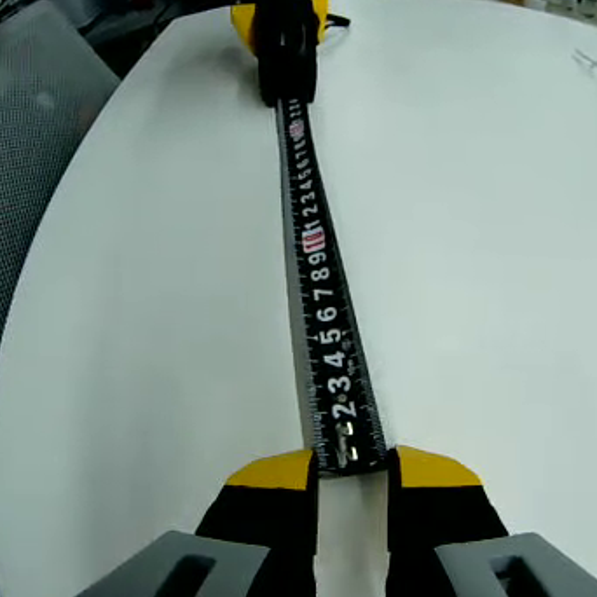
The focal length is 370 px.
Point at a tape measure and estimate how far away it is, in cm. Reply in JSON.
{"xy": [346, 433], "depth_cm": 11.6}
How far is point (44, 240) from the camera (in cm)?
18.2
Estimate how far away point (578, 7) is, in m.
2.830
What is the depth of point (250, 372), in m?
0.144
